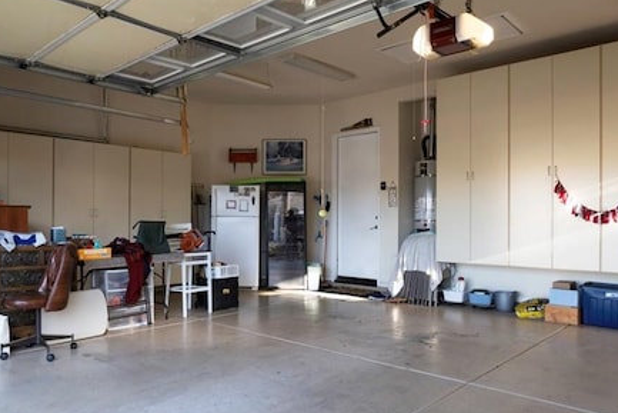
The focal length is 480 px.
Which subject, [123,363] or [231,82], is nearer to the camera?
[123,363]

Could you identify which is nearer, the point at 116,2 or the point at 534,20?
the point at 116,2

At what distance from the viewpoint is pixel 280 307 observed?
6.25 meters

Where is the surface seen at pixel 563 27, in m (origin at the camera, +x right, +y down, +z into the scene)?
(2.72, -1.91, 5.38)

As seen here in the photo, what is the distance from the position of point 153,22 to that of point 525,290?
5455 millimetres

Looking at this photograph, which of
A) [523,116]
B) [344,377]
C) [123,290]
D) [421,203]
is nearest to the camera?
[344,377]

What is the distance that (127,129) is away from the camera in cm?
719

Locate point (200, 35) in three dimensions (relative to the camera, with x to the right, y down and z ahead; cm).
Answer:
(-83, -130, 365)

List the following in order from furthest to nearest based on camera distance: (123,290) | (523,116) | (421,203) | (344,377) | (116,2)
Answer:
(421,203), (523,116), (123,290), (344,377), (116,2)

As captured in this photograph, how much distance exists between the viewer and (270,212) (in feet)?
26.3

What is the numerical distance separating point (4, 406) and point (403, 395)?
254 cm

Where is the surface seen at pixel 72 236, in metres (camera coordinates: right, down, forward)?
(-2.81, 0.36, 5.49)

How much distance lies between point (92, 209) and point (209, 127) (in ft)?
9.45

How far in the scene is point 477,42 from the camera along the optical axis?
324 centimetres

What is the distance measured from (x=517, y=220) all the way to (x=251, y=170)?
450 centimetres

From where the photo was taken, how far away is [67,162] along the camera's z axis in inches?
237

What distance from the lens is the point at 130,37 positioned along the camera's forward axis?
355 centimetres

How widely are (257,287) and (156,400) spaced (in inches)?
191

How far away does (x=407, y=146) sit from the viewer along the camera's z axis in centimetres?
779

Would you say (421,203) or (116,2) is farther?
(421,203)

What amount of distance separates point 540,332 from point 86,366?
4396 millimetres

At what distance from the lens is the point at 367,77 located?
23.2 ft

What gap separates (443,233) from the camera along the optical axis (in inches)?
260
